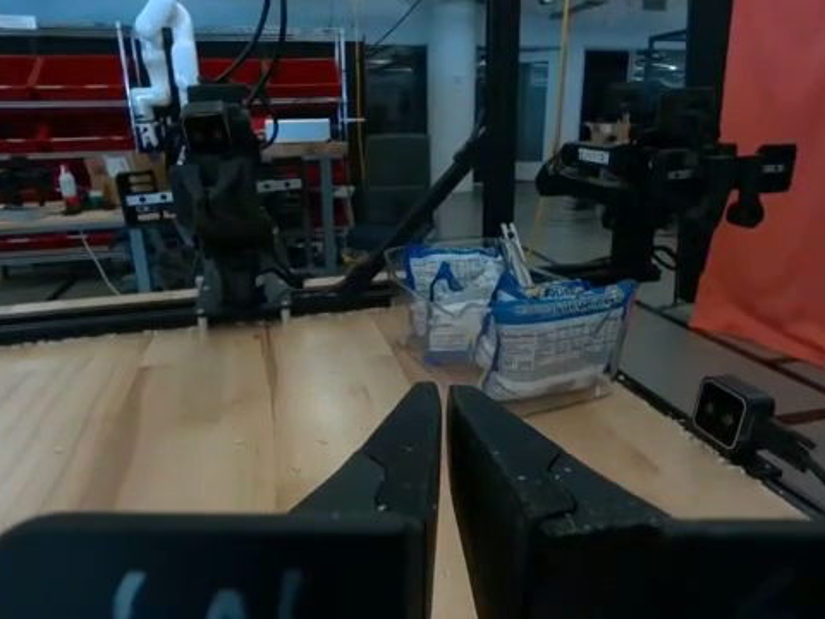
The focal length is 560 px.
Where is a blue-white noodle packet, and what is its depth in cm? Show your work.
Position in the image: (552, 336)
Opposite edges: (552, 290), (561, 391)
Size in the image = sqrt((561 - 552)^2 + (391 - 290)^2) = 101 px
Physical size ≈ 9.9 cm
Distance = focal length * physical size / size in the image = 560 * 9.9 / 101 = 54.9 cm
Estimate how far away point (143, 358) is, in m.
0.643
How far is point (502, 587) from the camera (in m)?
0.074
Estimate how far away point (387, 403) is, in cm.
52.7
